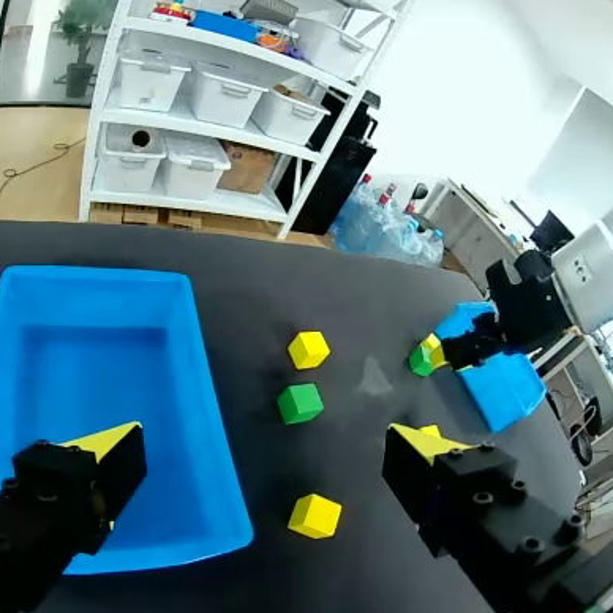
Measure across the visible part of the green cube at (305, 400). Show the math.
Actual size ≈ 4.1 cm
Edges: (279, 409), (320, 396)
Size in the image = √((320 - 279)² + (409 - 396)²) = 43 px
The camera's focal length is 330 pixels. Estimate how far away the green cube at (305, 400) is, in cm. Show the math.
Distance from the camera = focal length × actual size / size in the image = 330 × 4.1 / 43 = 31.5 cm
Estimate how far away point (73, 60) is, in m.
1.767
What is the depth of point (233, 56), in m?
1.408
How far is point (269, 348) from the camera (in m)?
0.374
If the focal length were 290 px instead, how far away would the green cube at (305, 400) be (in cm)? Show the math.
Distance from the camera = focal length × actual size / size in the image = 290 × 4.1 / 43 = 27.7 cm
